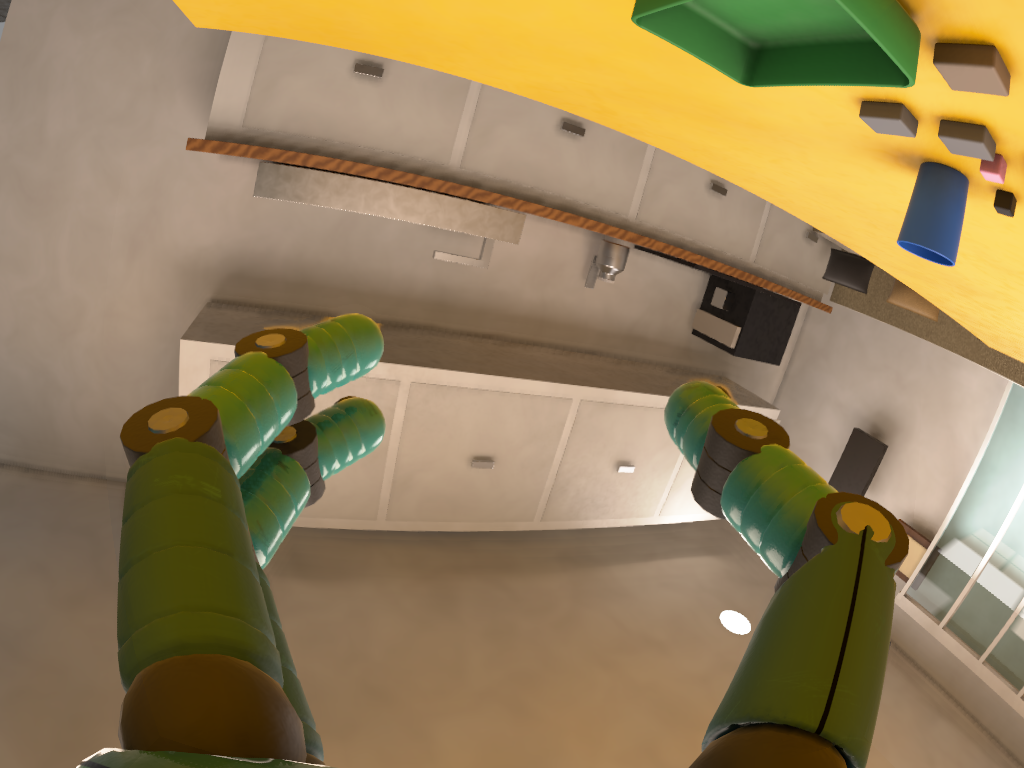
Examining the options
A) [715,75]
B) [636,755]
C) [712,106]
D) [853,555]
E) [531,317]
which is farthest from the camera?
[531,317]

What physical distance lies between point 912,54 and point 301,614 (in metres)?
2.806

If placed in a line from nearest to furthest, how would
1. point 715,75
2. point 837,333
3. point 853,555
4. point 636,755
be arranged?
point 853,555 < point 715,75 < point 636,755 < point 837,333

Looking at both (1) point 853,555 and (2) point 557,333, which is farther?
(2) point 557,333

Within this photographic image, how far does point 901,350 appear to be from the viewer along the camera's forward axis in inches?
130.56

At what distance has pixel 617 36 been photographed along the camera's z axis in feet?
1.146

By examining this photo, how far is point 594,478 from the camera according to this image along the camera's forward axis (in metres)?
3.110

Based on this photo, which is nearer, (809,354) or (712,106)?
(712,106)

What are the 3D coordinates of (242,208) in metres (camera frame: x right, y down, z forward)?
(-1.431, -0.932, 2.408)

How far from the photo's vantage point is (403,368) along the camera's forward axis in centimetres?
240.5

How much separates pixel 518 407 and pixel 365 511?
3.226 ft

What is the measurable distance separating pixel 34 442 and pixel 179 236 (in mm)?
1731

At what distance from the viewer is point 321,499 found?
251.1cm

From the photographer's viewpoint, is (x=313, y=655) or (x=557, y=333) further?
(x=557, y=333)

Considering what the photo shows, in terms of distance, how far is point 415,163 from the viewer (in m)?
2.051

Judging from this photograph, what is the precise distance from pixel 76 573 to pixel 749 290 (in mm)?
4380

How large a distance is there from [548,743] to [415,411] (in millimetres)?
1703

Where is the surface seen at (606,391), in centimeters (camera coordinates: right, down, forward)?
(52.8, 4.2, 288.3)

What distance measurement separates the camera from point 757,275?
2966 millimetres

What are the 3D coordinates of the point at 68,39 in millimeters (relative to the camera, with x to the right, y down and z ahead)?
(-2364, -1836, 1611)

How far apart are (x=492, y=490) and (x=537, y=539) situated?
2.796ft

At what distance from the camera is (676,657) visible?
2.644 m

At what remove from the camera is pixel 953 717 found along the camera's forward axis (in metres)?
2.168
